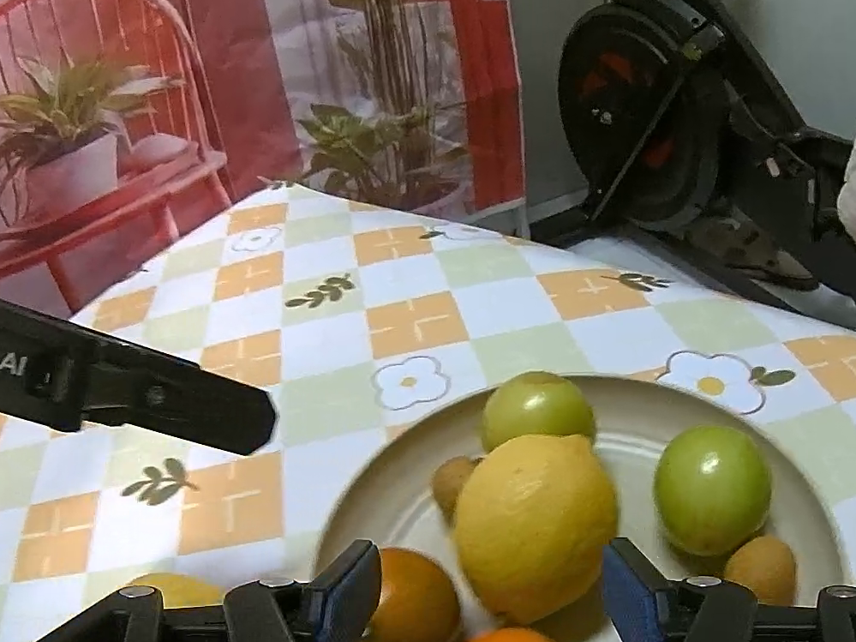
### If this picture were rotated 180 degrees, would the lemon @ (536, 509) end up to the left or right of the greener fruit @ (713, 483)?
right

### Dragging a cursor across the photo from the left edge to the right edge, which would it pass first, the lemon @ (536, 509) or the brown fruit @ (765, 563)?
the lemon

